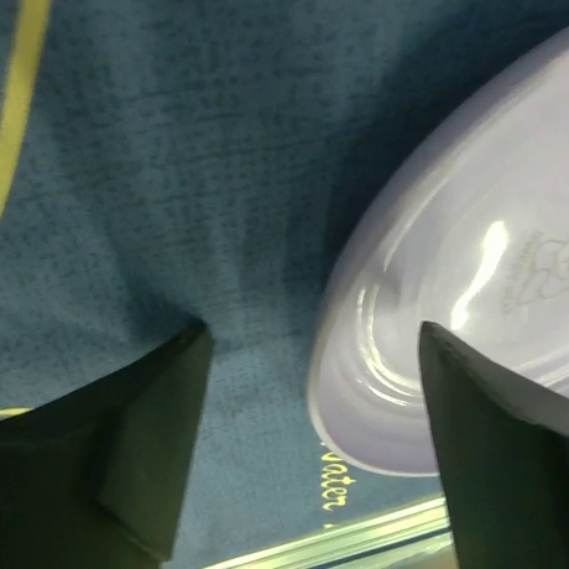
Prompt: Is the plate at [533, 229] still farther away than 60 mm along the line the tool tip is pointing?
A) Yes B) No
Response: B

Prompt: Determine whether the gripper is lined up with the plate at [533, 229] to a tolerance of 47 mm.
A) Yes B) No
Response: B

